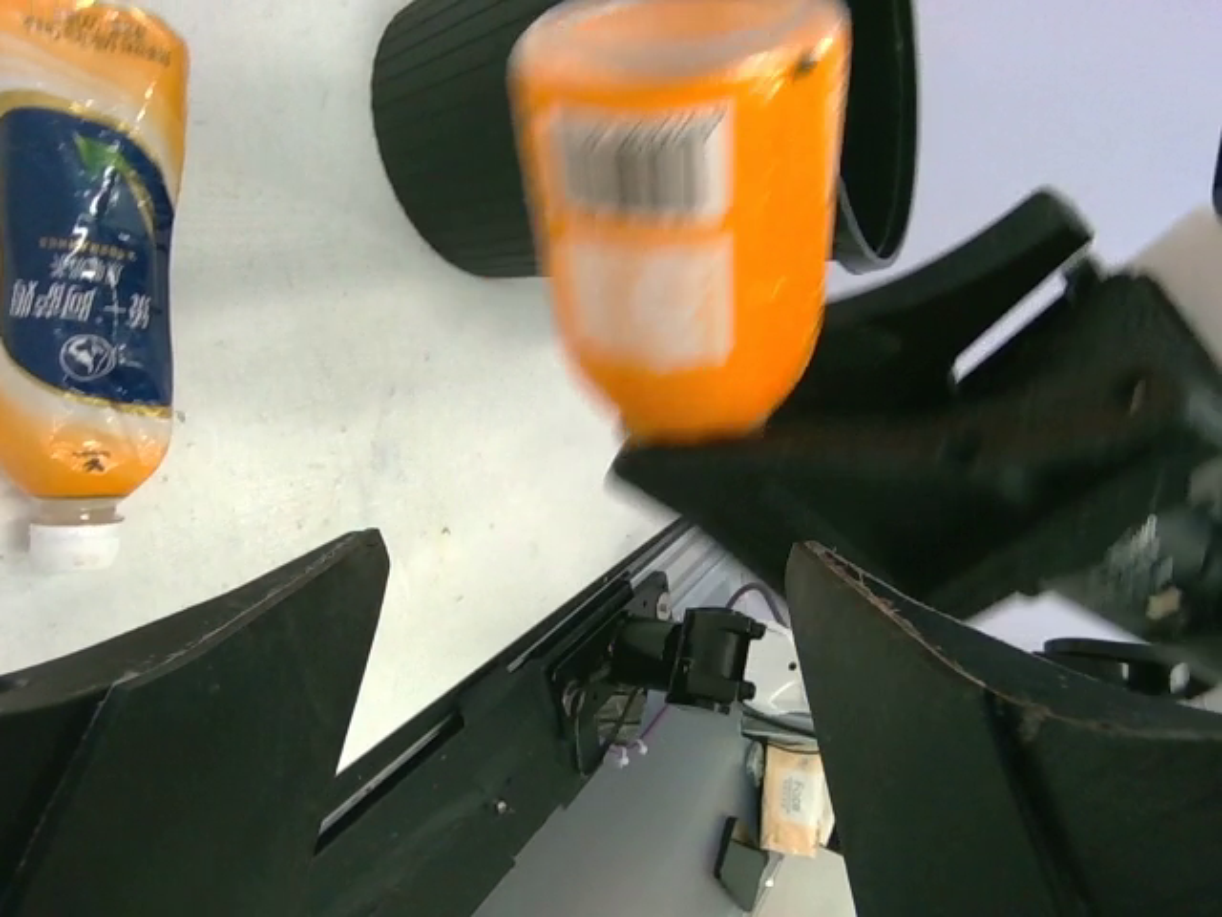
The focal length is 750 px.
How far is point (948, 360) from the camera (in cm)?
20.9
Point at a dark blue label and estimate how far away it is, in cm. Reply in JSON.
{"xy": [86, 211], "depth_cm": 27.1}
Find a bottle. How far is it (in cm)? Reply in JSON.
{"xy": [90, 71], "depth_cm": 26.9}
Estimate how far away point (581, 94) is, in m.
0.127
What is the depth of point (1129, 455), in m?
0.140
